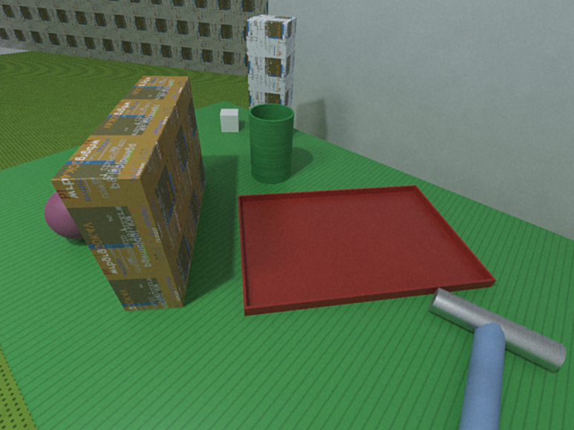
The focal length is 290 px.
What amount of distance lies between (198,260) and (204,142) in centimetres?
31.0

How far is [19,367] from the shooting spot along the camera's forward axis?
258mm

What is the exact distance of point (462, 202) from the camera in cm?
47.4

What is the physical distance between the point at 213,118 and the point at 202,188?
0.953 ft

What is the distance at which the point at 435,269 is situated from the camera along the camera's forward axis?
361 mm

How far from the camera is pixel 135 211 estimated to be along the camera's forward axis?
0.222m

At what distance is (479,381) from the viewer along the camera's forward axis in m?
0.245

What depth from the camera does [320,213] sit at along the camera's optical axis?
0.433 m

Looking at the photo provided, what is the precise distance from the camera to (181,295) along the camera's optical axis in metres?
0.305

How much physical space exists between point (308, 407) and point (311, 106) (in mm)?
733

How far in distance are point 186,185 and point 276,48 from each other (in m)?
0.301

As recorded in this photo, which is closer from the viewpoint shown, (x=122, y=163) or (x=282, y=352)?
(x=122, y=163)

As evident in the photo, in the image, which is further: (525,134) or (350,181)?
(525,134)

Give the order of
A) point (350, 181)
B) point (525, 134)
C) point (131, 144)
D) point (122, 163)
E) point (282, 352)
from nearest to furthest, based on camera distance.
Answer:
point (122, 163) → point (131, 144) → point (282, 352) → point (350, 181) → point (525, 134)

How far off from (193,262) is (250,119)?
0.222 meters

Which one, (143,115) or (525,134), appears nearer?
(143,115)

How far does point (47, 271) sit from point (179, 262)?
170mm

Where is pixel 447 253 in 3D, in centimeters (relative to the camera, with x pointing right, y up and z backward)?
(20.7, -5.0, -38.2)

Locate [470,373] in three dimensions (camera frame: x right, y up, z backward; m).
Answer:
(0.159, -0.138, -0.256)

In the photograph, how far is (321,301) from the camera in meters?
0.311

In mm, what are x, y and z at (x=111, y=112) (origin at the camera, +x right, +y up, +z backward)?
(-170, 99, -285)

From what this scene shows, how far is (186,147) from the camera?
0.350m

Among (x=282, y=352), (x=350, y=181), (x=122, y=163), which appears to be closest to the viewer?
(x=122, y=163)
